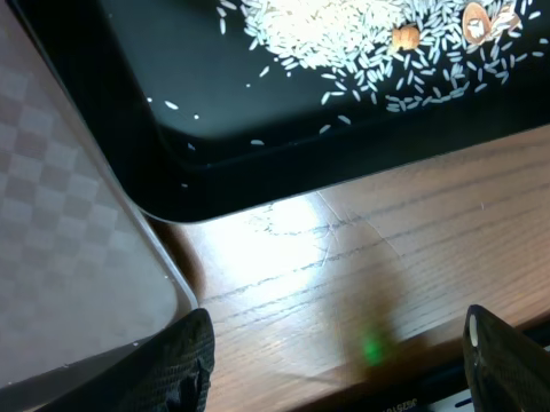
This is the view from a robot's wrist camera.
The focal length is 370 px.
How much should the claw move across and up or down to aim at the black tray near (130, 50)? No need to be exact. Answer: left: 89 mm / up: 65 mm
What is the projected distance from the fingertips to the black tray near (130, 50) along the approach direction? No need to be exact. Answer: about 102 mm
